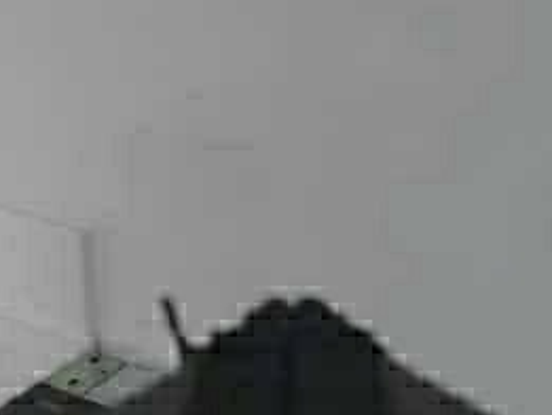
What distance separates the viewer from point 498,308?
86.4 cm

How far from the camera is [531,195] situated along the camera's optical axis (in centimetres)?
82.2

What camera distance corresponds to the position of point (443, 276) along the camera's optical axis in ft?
2.880

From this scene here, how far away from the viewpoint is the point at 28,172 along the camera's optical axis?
105.0cm

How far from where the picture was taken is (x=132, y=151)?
3.230 ft

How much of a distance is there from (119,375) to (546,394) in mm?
348

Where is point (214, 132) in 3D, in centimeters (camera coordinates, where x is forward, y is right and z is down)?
(93.7, -4.2, -5.1)

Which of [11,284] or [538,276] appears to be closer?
[538,276]

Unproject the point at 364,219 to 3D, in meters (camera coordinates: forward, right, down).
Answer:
(0.895, 0.058, 0.008)

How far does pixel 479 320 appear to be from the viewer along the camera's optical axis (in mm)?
875

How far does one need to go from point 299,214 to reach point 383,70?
0.128 m

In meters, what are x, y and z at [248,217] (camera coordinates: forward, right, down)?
(0.948, -0.019, 0.007)

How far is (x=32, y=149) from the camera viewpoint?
103.8cm

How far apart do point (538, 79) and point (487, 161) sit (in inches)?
2.55

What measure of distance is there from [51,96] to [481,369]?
1.220 ft

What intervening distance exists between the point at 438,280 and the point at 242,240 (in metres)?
0.153

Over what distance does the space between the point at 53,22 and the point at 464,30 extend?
321 mm

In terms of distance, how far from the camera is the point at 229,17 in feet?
2.941

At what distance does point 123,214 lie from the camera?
1012mm
